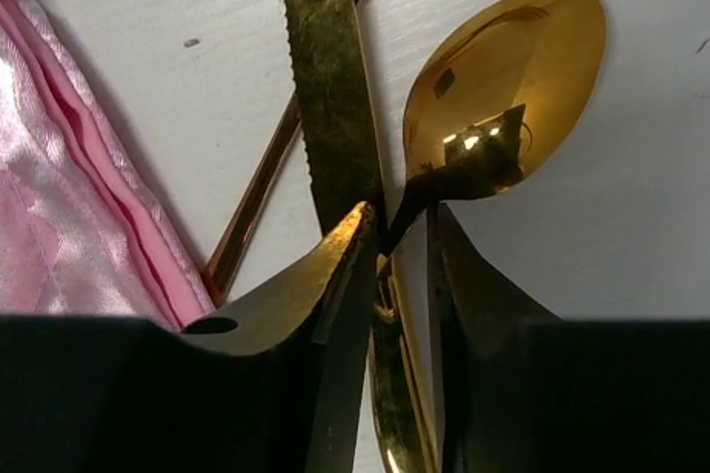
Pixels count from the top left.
Trimming the image from the top edge downward, which of the gold handle at (392, 389) or the gold knife at (321, 20) stays visible longer? The gold handle
Treating the picture as a map oriented with north at the top, which is further south: the gold handle at (392, 389) or the gold knife at (321, 20)? The gold handle
